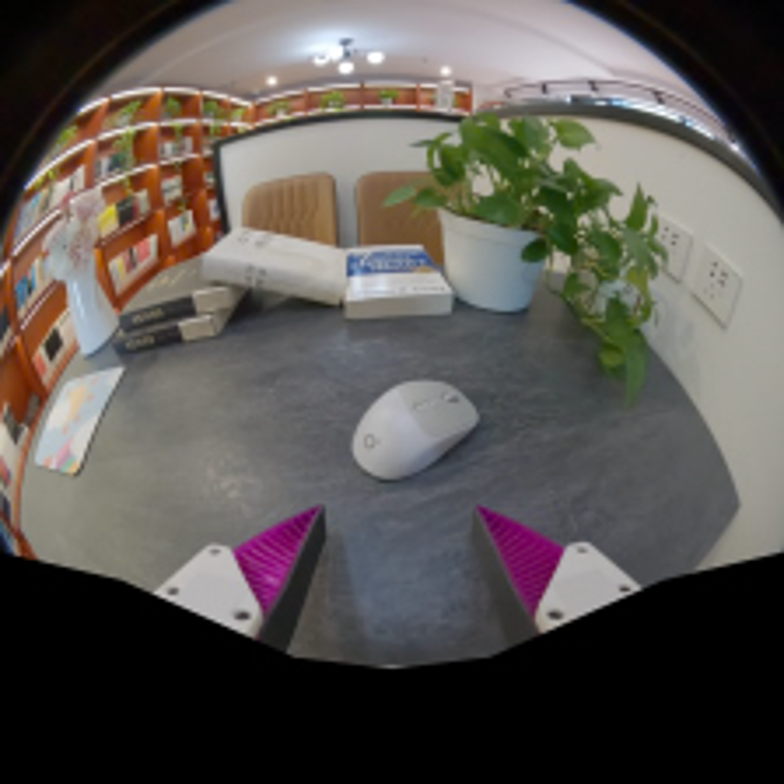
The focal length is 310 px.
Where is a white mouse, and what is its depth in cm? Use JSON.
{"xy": [411, 421], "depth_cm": 21.8}
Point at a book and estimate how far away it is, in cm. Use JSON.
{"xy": [386, 281], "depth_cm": 40.2}
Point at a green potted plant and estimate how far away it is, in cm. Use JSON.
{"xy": [505, 208], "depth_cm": 24.2}
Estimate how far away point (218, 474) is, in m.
0.23
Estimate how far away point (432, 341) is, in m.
0.35
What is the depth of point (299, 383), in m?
0.30
